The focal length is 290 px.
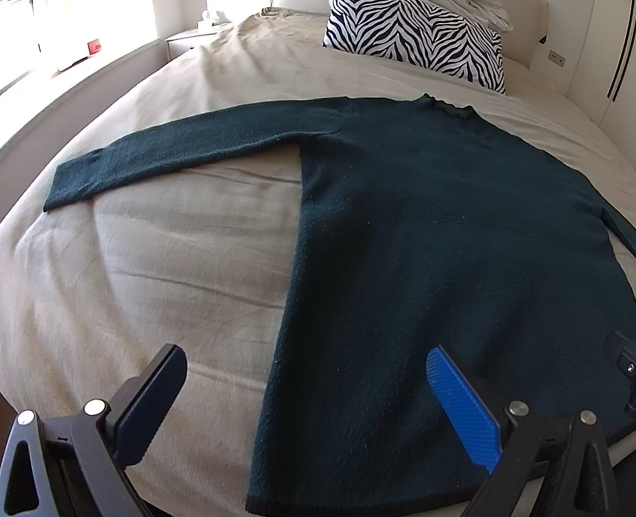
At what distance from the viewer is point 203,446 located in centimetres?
12.7

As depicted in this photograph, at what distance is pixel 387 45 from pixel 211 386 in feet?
2.82

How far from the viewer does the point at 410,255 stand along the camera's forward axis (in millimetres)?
224

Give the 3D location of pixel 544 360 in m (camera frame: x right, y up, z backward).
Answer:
(0.174, -0.077, -0.163)

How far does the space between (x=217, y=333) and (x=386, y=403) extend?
0.366 ft

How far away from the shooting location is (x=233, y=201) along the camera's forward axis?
0.792 feet

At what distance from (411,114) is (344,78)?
0.572 ft

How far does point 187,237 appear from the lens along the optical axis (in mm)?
215

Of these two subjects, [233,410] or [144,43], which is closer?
[233,410]

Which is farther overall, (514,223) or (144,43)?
(144,43)

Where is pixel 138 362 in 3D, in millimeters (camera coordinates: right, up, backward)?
(-110, -65, -148)

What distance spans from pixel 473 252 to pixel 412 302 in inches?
3.39

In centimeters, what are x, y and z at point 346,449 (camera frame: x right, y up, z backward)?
(1.7, -10.4, -13.5)

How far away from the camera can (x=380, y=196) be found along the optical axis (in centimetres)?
26.3

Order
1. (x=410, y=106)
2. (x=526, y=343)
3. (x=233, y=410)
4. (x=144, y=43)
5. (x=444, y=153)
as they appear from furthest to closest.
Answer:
(x=144, y=43) → (x=410, y=106) → (x=444, y=153) → (x=526, y=343) → (x=233, y=410)

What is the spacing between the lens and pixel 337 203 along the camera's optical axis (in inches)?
9.76

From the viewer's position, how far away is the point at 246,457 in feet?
0.42

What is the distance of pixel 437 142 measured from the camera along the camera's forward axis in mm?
346

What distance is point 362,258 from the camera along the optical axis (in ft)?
0.71

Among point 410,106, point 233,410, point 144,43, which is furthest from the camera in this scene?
point 144,43

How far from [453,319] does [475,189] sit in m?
0.18

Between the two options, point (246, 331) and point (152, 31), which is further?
point (152, 31)

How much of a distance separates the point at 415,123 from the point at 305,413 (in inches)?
15.31
